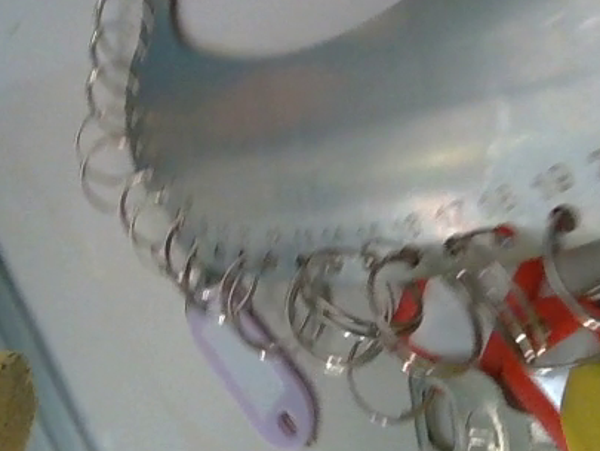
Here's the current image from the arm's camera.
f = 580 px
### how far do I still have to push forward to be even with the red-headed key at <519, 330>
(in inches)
approximately 0.4 inches

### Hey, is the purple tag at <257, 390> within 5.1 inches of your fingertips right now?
yes

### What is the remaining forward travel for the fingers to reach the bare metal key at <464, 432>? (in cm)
approximately 1.0 centimetres

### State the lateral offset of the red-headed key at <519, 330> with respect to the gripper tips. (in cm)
right: 3.9 centimetres

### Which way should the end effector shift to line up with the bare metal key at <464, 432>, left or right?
right

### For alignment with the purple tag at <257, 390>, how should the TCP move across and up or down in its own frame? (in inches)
left: 0.4 inches, then down: 1.9 inches

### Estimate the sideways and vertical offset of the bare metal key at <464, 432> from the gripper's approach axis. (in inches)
right: 1.3 inches, then down: 1.0 inches

